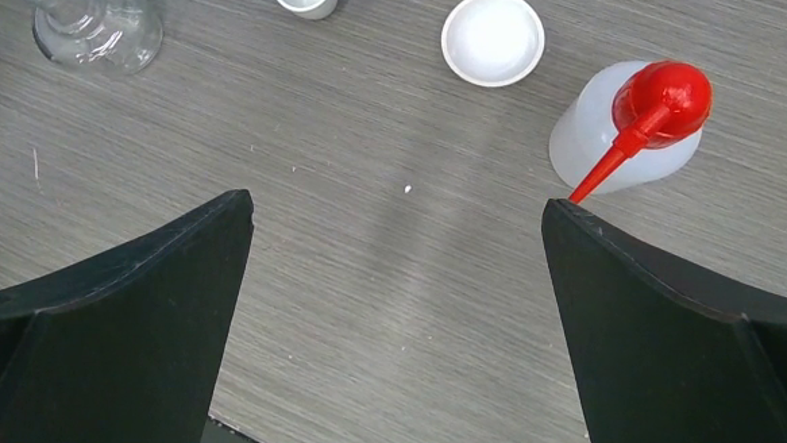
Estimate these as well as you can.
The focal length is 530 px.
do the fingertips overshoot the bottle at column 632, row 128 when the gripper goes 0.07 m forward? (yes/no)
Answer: yes
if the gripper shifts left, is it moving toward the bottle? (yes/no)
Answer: no
